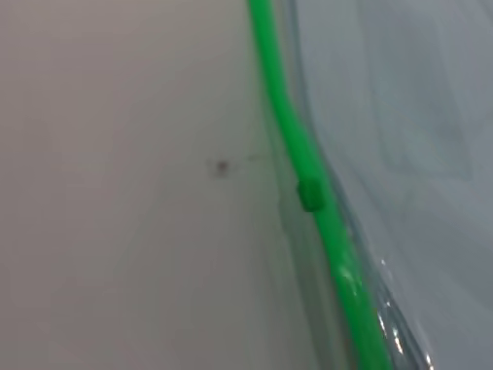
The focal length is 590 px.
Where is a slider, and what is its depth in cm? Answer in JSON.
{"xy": [310, 195], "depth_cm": 22.2}
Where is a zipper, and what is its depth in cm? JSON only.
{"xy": [284, 116], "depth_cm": 23.0}
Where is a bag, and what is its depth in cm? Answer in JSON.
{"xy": [436, 96], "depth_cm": 30.4}
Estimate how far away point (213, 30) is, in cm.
22.2
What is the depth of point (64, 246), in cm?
16.1
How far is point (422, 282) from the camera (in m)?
0.25
